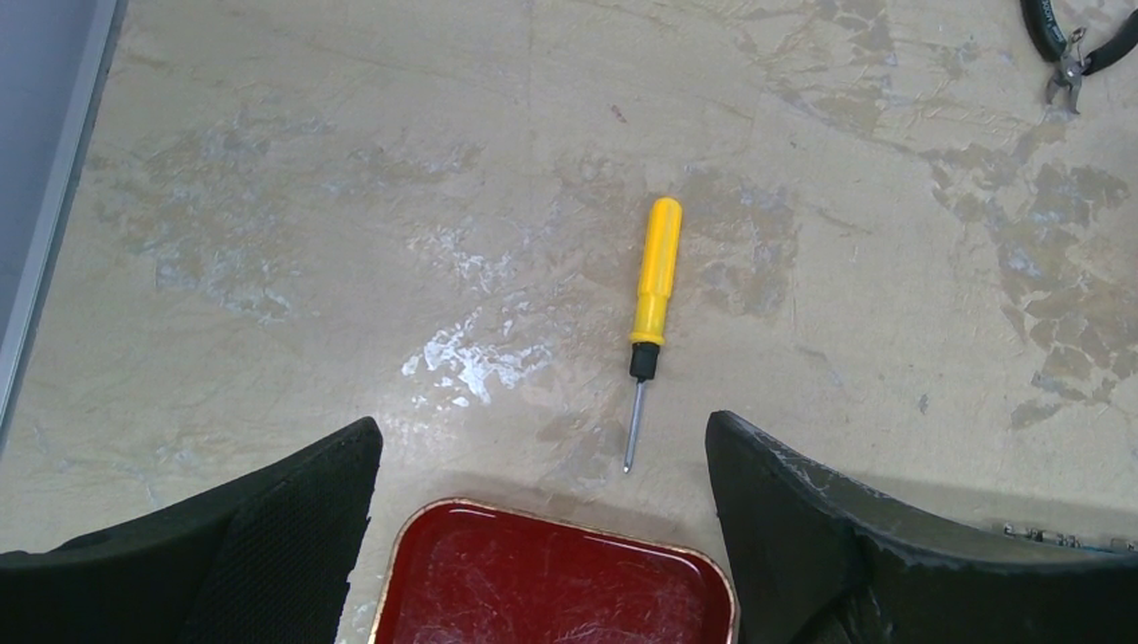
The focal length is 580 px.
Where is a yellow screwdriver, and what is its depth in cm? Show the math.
Position in the image: (662, 244)
Endpoints: (625, 472), (669, 197)
Span in pixels = √((669 - 625)² + (472 - 197)²) = 278 px
True span ≈ 14.9 cm
Depth = focal length × true span / span in pixels = 580 × 14.9 / 278 = 31.1 cm
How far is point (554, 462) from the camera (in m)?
0.302
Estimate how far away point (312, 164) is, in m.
0.316
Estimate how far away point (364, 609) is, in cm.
28.4
